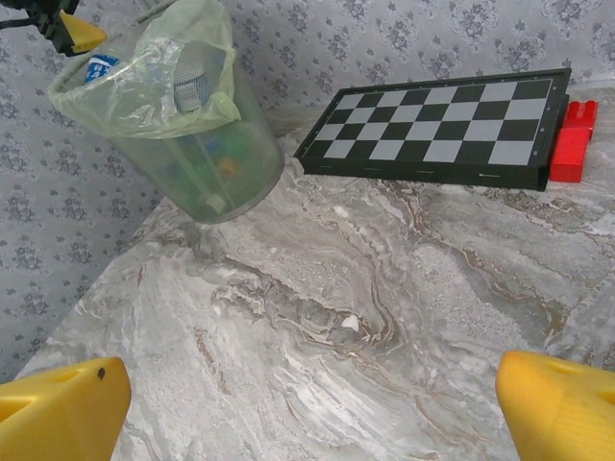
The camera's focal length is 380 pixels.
ok so the surface at (380, 185) and the surface at (368, 70), which one is further away from the camera in this shot the surface at (368, 70)
What's the z-distance of the surface at (143, 69) from the camera? 42.6cm
Guess how far the bin at (207, 168) is from the lens. 56.2cm
Please determine whether the surface at (280, 412) is closer to the camera than the surface at (246, 335). (Y/N) Y
